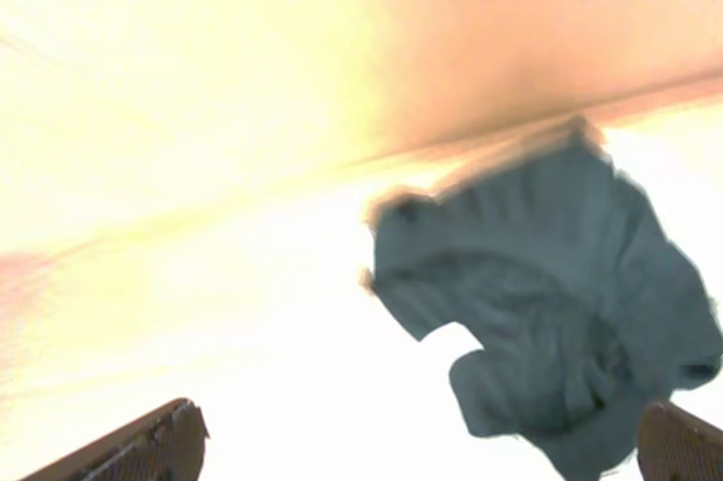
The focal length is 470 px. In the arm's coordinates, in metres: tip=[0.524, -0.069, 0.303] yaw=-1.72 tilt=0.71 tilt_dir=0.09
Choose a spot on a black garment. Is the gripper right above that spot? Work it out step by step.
Black garment: pixel (533, 257)
Going straight down, the gripper lands at: (486, 395)
Error right in the image ≈ 0.031 m
Error up in the image ≈ 0.082 m
Image right, in the arm's axes = (cos(yaw), sin(yaw)) = (cos(-1.72), sin(-1.72)) = (-0.149, -0.989)
Image up, in the arm's axes = (-sin(yaw), cos(yaw)) = (0.989, -0.149)
Move = error right * image right + error up * image up = 0.031 * (-0.149, -0.989) + 0.082 * (0.989, -0.149) = (0.076, -0.043) m
Goal = tip + move = (0.524, -0.069) + (0.076, -0.043) = (0.600, -0.112) m
Distance to move = sqrt(0.076^2 + (-0.043)^2) = 0.087 m
Lined up (within 0.02 m)? 0.087 >= 0.02, so no
